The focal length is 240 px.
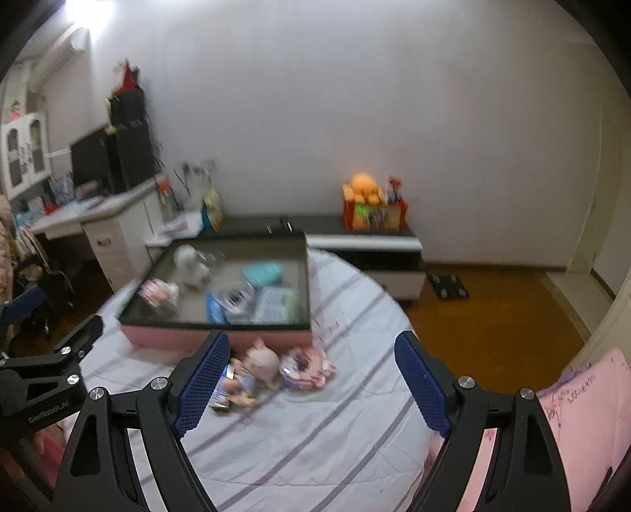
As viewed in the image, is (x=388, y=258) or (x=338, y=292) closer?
(x=338, y=292)

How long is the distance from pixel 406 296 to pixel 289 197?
875mm

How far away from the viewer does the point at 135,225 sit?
1.01m

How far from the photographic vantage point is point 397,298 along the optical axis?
1.29m

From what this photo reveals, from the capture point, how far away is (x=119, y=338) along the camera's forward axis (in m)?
0.29

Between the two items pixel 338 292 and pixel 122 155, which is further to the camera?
pixel 122 155

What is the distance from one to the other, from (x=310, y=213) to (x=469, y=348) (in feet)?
3.92

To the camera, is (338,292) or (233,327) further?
(338,292)

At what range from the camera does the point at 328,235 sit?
1.20 metres

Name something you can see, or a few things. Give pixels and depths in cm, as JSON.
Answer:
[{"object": "pink packet", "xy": [305, 366], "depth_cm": 25.9}, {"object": "doll", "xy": [256, 366], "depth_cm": 24.6}]

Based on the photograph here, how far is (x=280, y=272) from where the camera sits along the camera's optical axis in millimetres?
380

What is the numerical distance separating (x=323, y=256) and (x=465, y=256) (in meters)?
1.59

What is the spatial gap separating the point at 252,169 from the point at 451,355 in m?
1.47

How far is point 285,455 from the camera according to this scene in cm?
18.7

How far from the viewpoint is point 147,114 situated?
0.97 m

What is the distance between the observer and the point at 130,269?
1.02 metres

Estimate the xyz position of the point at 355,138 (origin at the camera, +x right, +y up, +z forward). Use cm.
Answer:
(24.3, 71.1, 116.0)

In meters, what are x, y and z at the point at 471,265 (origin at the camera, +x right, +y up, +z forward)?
(1.267, 0.038, 1.620)
